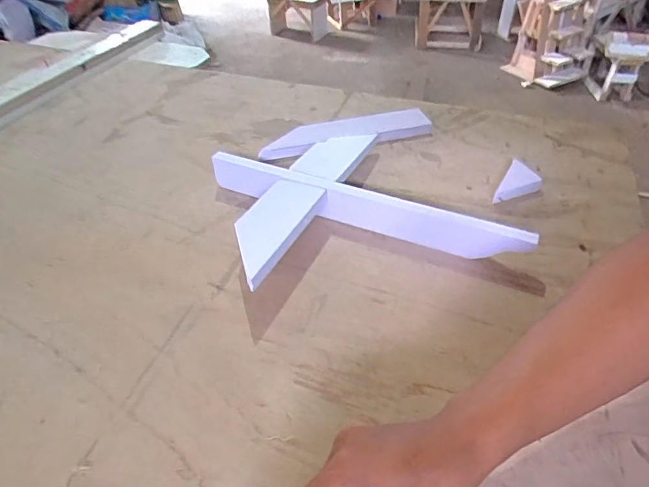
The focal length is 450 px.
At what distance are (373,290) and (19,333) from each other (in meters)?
0.39

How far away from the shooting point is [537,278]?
1.741 feet

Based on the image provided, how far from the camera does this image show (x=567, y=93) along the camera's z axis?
2342 mm

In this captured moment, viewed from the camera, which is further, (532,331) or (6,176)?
(6,176)

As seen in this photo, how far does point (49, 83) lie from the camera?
0.91 m

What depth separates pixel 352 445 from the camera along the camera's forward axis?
1.024 feet

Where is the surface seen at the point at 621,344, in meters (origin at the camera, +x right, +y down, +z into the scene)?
(0.216, 0.074, 0.328)

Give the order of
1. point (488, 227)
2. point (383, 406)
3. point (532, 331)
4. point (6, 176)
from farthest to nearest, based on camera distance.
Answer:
point (6, 176), point (488, 227), point (383, 406), point (532, 331)

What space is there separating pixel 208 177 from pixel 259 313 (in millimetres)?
288

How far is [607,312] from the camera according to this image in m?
0.34

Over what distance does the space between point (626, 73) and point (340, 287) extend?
233.1cm

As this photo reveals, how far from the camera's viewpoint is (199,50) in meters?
1.10

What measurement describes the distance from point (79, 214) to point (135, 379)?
0.994ft

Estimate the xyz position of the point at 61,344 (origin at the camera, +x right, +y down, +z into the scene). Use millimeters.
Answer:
(-278, 106, 475)

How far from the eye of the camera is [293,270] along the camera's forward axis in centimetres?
55.1

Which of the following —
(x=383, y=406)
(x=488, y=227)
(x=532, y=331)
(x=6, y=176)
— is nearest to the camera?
(x=532, y=331)

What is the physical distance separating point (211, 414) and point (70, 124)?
677 millimetres

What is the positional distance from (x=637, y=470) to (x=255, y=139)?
67.4cm

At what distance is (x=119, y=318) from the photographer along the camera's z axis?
49.8cm

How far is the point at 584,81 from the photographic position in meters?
2.37

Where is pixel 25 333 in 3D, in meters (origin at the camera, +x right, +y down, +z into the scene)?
(-0.324, 0.097, 0.488)

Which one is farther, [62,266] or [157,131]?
[157,131]

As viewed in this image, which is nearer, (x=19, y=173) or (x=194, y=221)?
(x=194, y=221)
